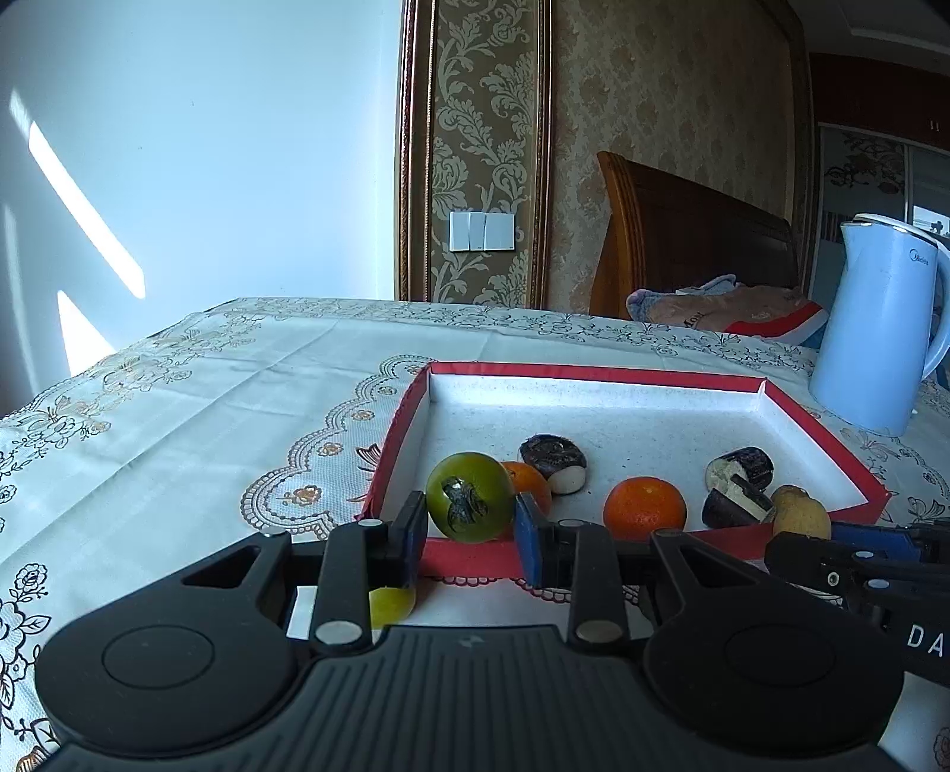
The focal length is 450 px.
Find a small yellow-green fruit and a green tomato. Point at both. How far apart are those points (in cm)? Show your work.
Small yellow-green fruit: at (390, 604), depth ≈ 16.0 cm
Green tomato: at (469, 492), depth ≈ 14.1 cm
Offset across the image ≈ 6.0 cm
Depth offset = 16.0 - 14.1 = 1.9 cm
Total distance = √(offset across the image² + depth offset²) = √(6.0² + 1.9²) = 6.3 cm
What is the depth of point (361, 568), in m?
0.080
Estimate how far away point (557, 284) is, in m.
1.221
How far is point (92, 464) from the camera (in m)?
0.245
